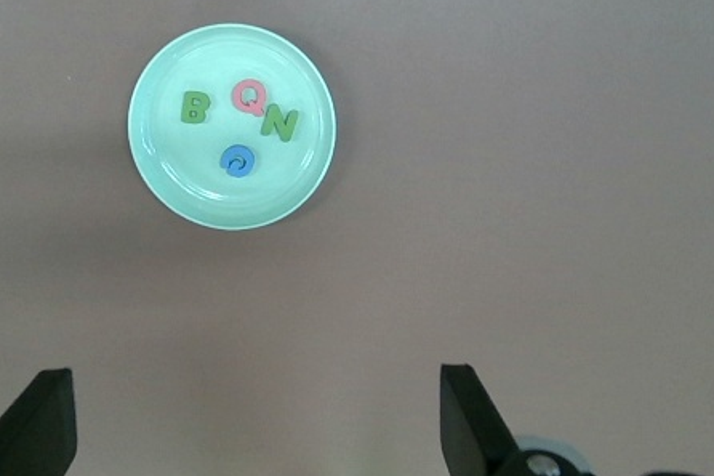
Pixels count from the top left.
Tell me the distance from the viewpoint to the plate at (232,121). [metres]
0.611 m.
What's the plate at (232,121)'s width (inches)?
7.7 in.
